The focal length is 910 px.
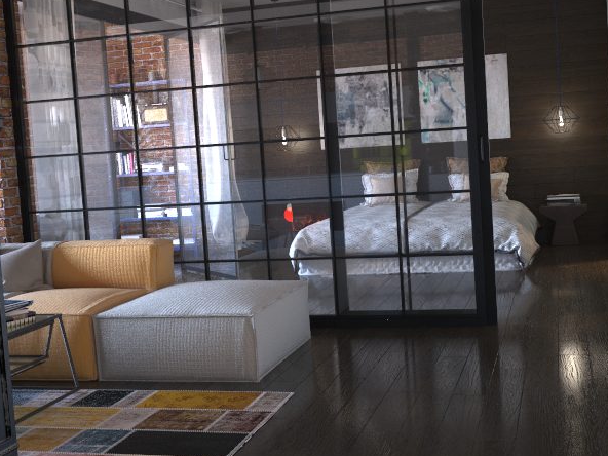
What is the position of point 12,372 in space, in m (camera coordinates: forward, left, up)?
(4.11, 1.31, -0.65)

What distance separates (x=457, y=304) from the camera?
5.51 meters

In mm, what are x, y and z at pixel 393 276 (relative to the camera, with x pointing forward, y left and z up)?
(5602, -552, -299)

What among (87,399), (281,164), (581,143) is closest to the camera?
(87,399)

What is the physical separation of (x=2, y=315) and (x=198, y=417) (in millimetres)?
1881

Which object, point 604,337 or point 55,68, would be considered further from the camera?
point 55,68

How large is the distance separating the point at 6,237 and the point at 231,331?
232cm

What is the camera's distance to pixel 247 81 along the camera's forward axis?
572cm

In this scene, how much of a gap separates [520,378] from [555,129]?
554 cm

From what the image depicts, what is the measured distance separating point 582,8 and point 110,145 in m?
5.37

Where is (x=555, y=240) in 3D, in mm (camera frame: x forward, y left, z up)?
(9038, -2489, -127)

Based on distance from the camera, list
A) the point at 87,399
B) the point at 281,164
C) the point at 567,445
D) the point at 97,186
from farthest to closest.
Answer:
1. the point at 97,186
2. the point at 281,164
3. the point at 87,399
4. the point at 567,445

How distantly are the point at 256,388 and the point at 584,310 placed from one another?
7.97 feet

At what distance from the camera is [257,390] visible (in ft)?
14.3

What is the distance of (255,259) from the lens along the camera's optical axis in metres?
5.83

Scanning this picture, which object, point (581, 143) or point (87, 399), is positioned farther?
point (581, 143)

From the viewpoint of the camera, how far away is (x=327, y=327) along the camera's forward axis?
18.8ft

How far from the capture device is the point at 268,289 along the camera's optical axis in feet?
16.5

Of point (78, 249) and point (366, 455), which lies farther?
point (78, 249)

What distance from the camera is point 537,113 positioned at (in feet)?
30.6

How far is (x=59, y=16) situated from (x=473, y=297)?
3.26 m

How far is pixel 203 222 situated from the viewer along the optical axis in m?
5.90

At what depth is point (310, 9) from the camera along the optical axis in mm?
5568
